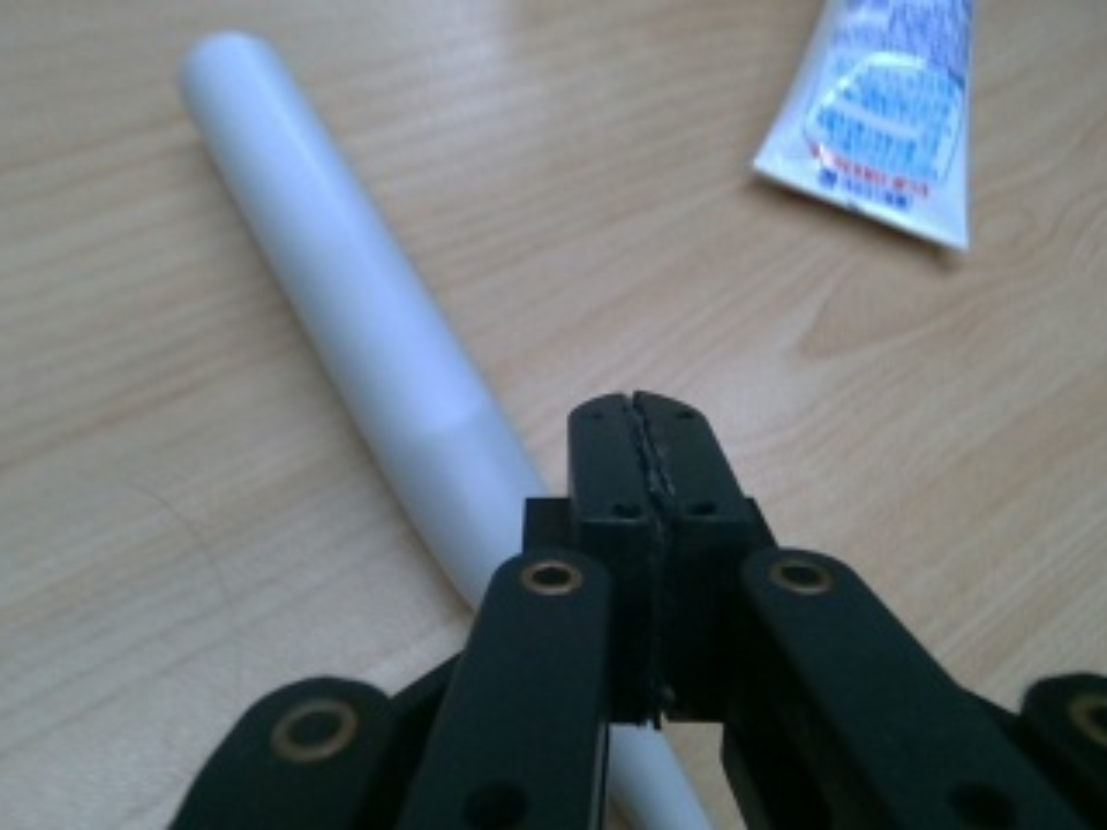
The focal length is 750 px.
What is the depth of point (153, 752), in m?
0.119
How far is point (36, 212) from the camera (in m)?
0.165
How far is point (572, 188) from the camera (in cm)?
19.7
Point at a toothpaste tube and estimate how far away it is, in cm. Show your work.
Location: (863, 146)
Opposite edges: (777, 121), (967, 124)
Apparent span = √((967 - 777)² + (124 - 121)²) = 190 px
True span ≈ 5.2 cm
Distance = focal length · true span / apparent span = 750 · 5.2 / 190 = 20.5 cm
